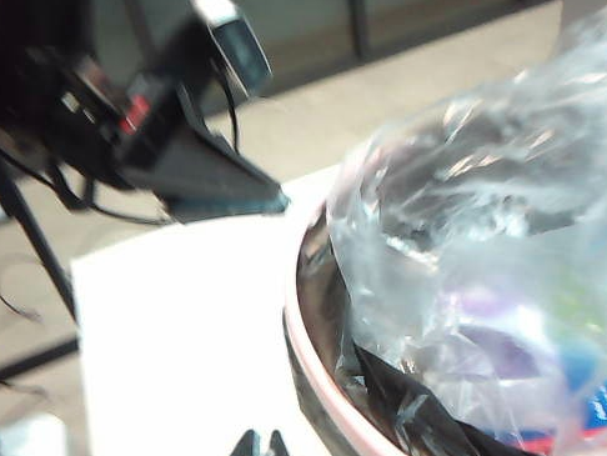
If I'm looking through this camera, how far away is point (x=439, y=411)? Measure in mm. 191 mm
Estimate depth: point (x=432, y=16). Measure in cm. 299.7 cm
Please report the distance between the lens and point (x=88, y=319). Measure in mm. 676 mm
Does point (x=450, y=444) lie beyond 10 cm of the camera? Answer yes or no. yes
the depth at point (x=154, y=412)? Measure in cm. 54.8 cm
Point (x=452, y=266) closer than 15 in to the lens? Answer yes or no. yes
